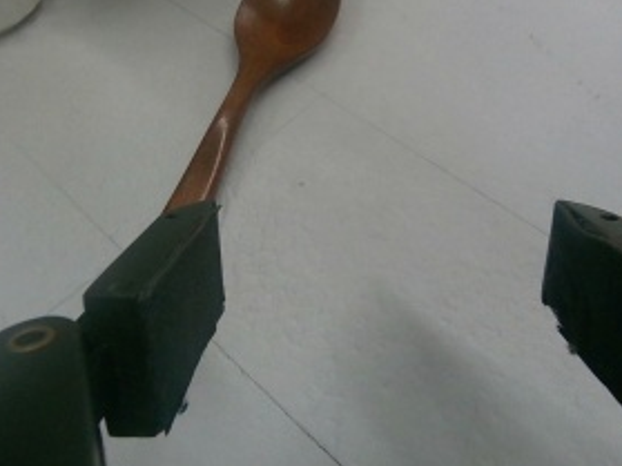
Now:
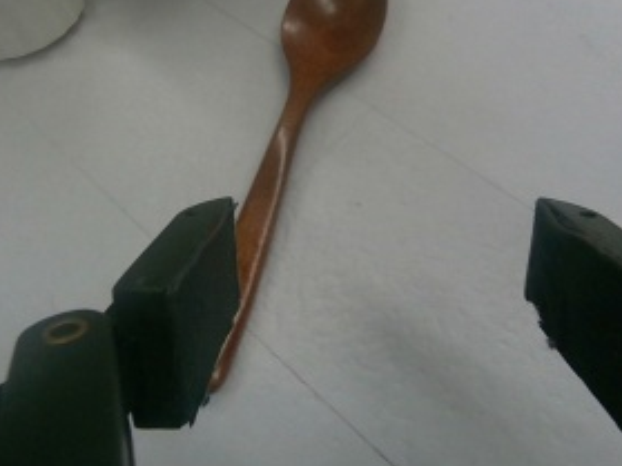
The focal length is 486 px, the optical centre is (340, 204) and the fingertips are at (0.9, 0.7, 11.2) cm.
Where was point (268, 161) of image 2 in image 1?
[208, 138]
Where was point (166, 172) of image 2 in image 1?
[107, 151]
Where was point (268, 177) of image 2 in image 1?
[207, 153]
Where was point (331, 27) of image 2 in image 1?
[284, 20]
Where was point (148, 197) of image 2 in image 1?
[87, 176]
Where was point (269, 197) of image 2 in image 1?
[207, 172]
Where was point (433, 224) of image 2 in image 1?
[377, 203]
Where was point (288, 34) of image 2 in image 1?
[241, 24]
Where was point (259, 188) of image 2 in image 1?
[197, 163]
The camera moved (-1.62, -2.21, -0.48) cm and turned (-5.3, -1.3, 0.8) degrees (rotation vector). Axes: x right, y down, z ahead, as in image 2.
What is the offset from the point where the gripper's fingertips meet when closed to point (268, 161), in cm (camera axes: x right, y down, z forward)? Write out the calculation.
Same point in image 1: (208, 138)
Lens distortion: small
Without the rotation = (208, 138) rotated by (5.3, 1.3, -0.8) degrees = (216, 94)
Disparity in y = 94 - 161 = -67 px
Pixels from centre = 94 - 204 = -110 px
Depth = (focal length * move down - pixels from centre * move ahead) / disparity = (486 * (-2.21) - (-110) * (-0.48)) / (-67) = (-1074.06 - 52.8) / (-67) = -1126.86 / (-67) = 16.8 cm
Right of the camera = (x - centre x) * depth / focal length = (268 - 340) * 16.8 / 486 = -2.5 cm
Down from the camera = (y - centre y) * depth / focal length = (161 - 204) * 16.8 / 486 = -1.5 cm
From the fingertips = (right, down, depth) - fingertips = (-2.5, -1.5, 16.8) - (0.9, 0.7, 11.2) = (-3.4, -2.2, 5.6) cm
If I closed now, would that point be between the fingertips? no
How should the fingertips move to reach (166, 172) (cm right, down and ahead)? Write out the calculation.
Same point in image 1: (107, 151)
Lens distortion: small
Without the rotation = (107, 151) rotated by (5.3, 1.3, -0.8) degrees = (116, 109)
Disparity in y = 109 - 172 = -63 px
Pixels from centre = 109 - 204 = -95 px
Depth = (focal length * move down - pixels from centre * move ahead) / disparity = (486 * (-2.21) - (-95) * (-0.48)) / (-63) = (-1074.06 - 45.6) / (-63) = -1119.66 / (-63) = 17.8 cm
Right of the camera = (x - centre x) * depth / focal length = (166 - 340) * 17.8 / 486 = -6.4 cm
Down from the camera = (y - centre y) * depth / focal length = (172 - 204) * 17.8 / 486 = -1.2 cm
From the fingertips = (right, down, depth) - fingertips = (-6.4, -1.2, 17.8) - (0.9, 0.7, 11.2) = (-7.3, -1.9, 6.6) cm
If I closed now, would that point be between the fingertips? no
